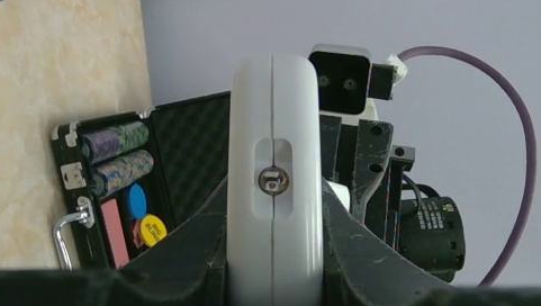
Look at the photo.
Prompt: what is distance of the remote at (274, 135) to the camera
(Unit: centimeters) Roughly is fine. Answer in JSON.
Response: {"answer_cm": 9}

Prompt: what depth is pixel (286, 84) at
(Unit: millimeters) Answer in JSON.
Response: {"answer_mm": 96}

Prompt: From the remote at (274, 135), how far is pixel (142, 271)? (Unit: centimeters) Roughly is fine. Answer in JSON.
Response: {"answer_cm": 3}

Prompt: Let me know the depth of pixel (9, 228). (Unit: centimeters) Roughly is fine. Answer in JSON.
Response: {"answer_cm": 47}

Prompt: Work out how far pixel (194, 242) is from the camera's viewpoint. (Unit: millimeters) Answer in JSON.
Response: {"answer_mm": 96}

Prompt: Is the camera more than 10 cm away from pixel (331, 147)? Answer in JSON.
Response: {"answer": true}

